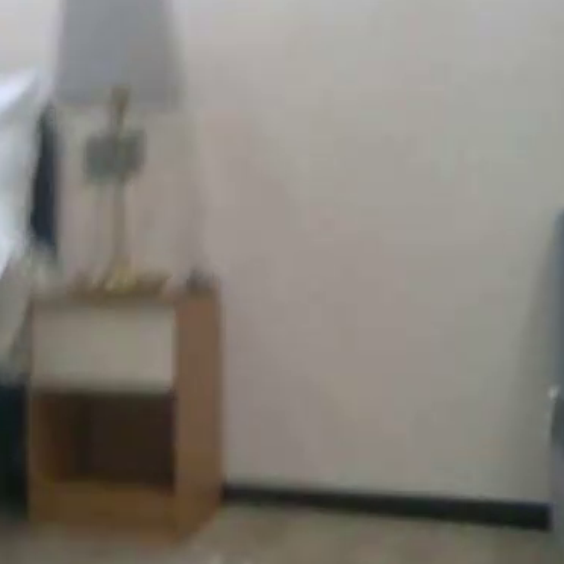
Looking at the wooden nightstand, how wide is it?
Options: 0.48 metres | 0.29 metres
0.48 metres
